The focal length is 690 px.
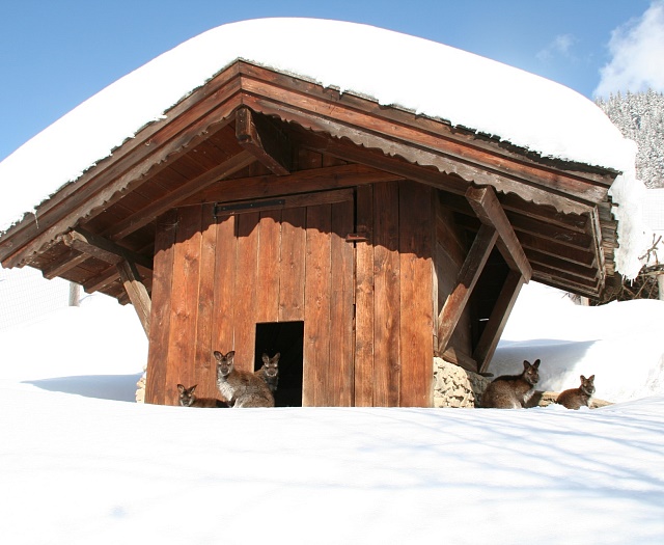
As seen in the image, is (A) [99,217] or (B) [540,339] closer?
(A) [99,217]

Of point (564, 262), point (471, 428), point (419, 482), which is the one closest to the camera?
point (419, 482)

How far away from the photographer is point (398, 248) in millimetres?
8102

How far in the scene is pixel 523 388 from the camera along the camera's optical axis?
9.02 m

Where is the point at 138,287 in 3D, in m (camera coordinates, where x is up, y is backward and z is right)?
(-0.20, -9.69, -2.73)

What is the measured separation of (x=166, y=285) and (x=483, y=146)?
15.6ft

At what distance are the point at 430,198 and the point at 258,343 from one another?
20.5ft

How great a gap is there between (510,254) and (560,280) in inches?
77.0

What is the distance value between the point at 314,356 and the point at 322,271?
104 centimetres

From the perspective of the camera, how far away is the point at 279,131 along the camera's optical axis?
8562 mm

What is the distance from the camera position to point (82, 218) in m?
8.49

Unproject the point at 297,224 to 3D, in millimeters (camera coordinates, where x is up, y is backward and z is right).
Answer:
(606, -8727, -442)

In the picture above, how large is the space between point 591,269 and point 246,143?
4.71m

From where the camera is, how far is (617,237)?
729cm

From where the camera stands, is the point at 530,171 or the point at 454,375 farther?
the point at 454,375

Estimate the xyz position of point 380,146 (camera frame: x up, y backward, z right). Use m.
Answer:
(1.31, -7.17, 0.50)

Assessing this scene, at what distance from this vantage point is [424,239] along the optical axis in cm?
801

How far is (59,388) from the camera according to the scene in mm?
11977

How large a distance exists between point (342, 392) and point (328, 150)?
9.81 ft

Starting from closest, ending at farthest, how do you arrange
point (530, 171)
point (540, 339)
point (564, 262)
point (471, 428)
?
point (471, 428)
point (530, 171)
point (564, 262)
point (540, 339)

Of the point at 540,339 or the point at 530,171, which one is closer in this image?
the point at 530,171

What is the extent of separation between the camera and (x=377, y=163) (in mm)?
8164

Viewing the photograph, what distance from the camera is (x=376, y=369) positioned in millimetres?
7863
